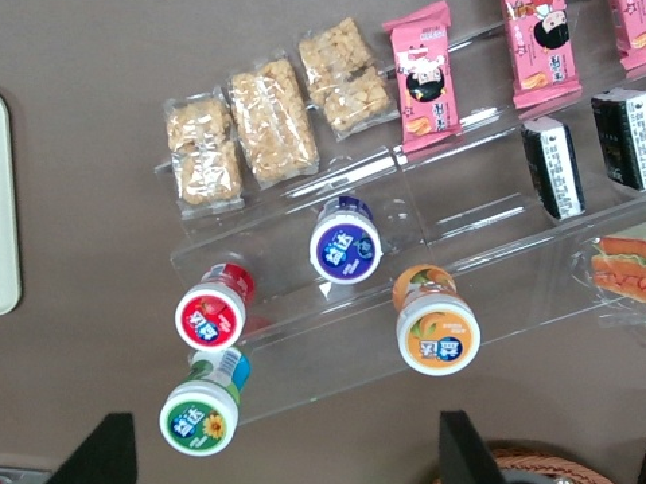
Operator: How far across, left or right, is the green gum at column 201, row 417 from the jaws? Spell it out.
Robot: left by eight centimetres
Operator: pointing at the display rack at column 481, row 231: required horizontal and vertical move
Spell it out.
Robot: right by eighteen centimetres, up by one centimetre
